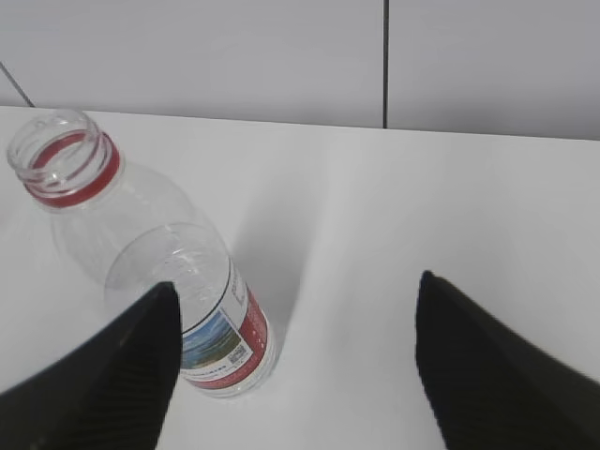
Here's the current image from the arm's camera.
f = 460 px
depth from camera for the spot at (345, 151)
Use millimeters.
around 424 millimeters
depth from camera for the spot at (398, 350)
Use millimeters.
around 314 millimeters
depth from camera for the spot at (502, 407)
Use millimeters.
around 80 millimeters
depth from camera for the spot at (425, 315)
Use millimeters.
around 116 millimeters
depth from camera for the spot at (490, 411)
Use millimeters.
around 83 millimeters
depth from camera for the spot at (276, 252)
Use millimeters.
around 374 millimeters
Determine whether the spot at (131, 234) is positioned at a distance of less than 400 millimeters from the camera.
yes
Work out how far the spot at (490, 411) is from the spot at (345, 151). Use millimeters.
around 352 millimeters
